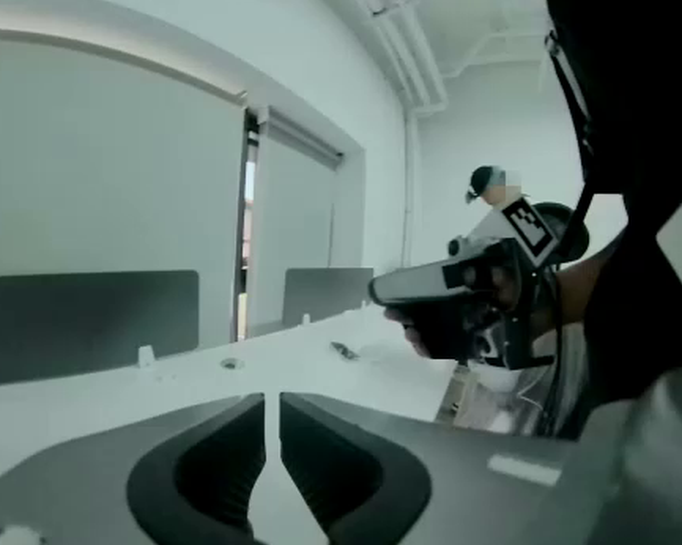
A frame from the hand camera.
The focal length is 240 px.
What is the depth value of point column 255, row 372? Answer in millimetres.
I'd estimate 552 mm.
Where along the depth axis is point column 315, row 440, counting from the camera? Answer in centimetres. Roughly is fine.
I'd say 8 cm.
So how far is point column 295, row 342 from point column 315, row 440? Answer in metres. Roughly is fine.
About 0.74 m, straight-line.
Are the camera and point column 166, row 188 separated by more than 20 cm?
Yes.
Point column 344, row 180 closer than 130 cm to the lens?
No.
